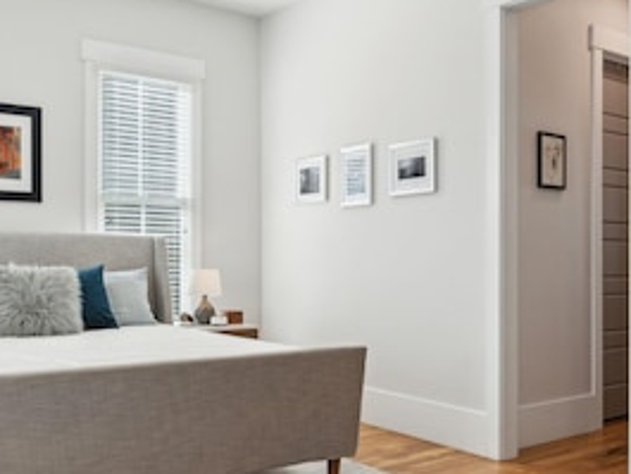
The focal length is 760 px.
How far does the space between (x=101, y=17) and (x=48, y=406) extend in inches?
133

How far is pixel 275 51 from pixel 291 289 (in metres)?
1.81

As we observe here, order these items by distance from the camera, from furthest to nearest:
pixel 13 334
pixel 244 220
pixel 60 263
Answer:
pixel 244 220
pixel 60 263
pixel 13 334

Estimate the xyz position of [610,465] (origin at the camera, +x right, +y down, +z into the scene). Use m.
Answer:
(1.51, 1.17, 3.82)

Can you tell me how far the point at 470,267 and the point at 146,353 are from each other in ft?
6.19

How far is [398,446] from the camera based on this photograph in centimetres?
426

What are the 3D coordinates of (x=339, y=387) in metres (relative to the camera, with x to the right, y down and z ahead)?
(0.10, 0.65, 3.26)

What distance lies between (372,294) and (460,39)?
165 cm

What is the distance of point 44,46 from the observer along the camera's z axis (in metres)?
4.93

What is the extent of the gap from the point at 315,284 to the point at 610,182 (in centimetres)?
209

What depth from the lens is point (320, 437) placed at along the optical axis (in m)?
3.22

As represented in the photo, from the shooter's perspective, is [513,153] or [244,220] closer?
[513,153]

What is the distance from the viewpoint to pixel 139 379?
8.87ft

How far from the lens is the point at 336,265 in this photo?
514 centimetres

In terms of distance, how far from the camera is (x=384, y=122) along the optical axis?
4.78 meters

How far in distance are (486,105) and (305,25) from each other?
1.89 m

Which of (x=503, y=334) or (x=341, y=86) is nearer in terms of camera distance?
(x=503, y=334)

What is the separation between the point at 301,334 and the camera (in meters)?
5.43

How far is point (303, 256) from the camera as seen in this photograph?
5.44 m

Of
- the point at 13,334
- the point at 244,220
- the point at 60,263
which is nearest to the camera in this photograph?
the point at 13,334

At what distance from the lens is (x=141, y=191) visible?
210 inches

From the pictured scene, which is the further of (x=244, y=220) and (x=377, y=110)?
(x=244, y=220)

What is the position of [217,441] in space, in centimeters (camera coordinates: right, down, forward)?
(-38, 80, 293)
